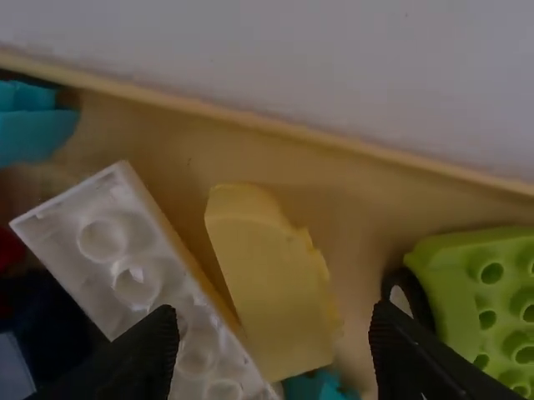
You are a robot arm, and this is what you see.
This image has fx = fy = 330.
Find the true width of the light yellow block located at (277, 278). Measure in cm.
2.7 cm.
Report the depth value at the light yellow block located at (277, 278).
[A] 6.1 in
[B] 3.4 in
B
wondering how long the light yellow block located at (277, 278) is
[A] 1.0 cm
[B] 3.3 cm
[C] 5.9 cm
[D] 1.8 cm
C
